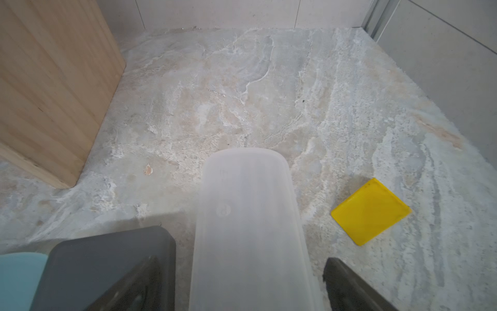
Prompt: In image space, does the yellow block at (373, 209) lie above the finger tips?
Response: yes

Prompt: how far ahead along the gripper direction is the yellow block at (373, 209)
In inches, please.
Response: 1.6 in

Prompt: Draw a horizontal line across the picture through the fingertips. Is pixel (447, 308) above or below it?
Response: below

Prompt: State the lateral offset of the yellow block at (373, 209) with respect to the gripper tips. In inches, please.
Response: 3.8 in to the right

